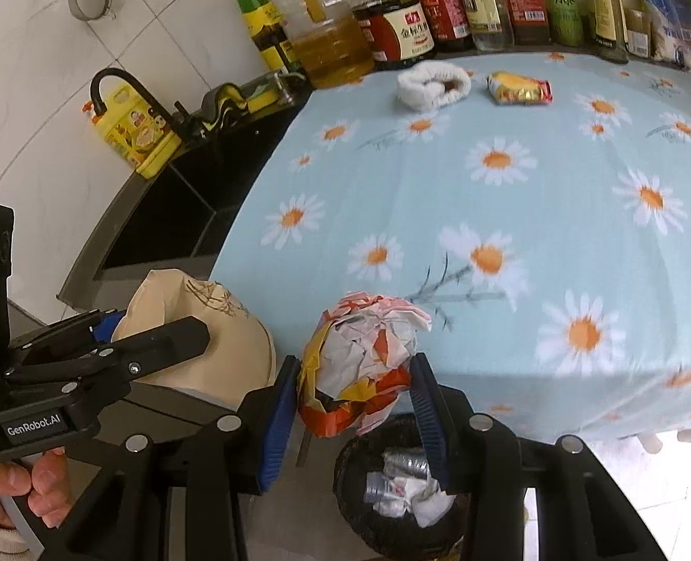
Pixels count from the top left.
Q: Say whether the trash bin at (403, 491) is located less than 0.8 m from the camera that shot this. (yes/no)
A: Yes.
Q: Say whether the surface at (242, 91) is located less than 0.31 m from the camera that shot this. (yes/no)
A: No.
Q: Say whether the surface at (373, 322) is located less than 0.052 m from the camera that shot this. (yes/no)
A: No.
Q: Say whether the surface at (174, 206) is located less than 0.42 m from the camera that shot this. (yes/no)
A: No.
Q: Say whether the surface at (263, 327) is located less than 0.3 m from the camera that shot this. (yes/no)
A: Yes.
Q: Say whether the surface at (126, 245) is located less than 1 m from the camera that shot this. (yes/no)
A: Yes.
